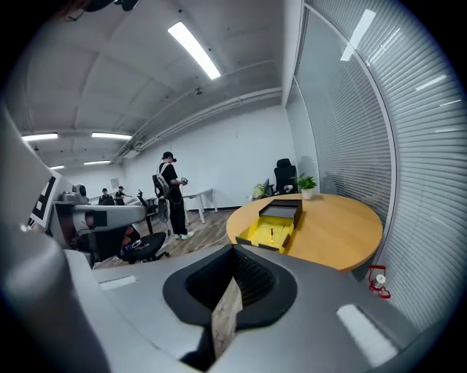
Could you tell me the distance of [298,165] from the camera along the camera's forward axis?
217.0 cm

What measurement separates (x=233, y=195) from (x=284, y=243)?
9.110 ft

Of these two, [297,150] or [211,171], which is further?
[211,171]

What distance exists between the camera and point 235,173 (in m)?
3.001

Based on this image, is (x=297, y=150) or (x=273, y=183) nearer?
(x=297, y=150)

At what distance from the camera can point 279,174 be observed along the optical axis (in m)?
2.490

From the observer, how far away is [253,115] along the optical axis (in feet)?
8.410

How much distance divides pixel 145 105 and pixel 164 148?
1.662 meters

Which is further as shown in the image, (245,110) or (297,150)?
(245,110)

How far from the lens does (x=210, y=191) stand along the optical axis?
3094mm

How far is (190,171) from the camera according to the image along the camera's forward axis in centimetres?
339.8

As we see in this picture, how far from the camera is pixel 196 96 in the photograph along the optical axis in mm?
2408

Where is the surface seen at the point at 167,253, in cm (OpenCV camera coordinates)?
(-103.2, 102.8, 141.8)

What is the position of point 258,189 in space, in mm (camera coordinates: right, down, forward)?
(538, 38, 2346)

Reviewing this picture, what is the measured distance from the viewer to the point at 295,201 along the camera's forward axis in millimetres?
663

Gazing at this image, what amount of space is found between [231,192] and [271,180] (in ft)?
3.872

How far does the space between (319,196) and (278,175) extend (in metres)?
1.735
